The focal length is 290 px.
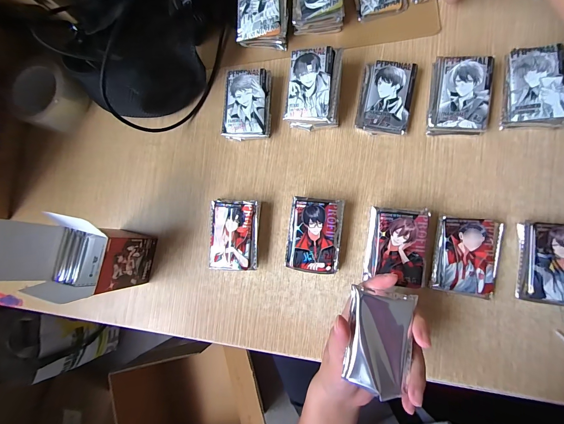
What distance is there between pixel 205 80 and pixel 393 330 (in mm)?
381

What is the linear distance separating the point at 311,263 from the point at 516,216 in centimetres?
24.8

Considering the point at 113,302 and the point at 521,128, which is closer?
the point at 521,128

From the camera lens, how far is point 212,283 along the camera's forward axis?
39.3 cm

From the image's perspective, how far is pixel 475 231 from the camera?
334 mm

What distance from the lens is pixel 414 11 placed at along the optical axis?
38.7 cm

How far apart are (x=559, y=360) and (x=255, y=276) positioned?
360 millimetres

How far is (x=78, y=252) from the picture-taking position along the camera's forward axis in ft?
1.082

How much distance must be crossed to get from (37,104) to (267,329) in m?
0.437

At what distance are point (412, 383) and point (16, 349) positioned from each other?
36.54 inches

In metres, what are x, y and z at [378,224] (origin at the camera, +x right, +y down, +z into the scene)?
(0.113, 0.014, 0.342)

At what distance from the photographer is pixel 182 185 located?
0.412 metres

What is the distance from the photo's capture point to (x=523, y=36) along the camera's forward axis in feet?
1.174

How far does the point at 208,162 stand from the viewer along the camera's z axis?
1.354ft

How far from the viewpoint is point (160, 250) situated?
0.405 m

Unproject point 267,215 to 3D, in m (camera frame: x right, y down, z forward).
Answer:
(-0.020, 0.005, 0.394)

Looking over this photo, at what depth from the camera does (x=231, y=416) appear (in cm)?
91.0

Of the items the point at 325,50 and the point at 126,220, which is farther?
the point at 126,220

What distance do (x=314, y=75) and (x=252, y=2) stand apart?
0.415 ft

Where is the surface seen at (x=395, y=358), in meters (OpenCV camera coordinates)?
(0.105, 0.136, 0.271)
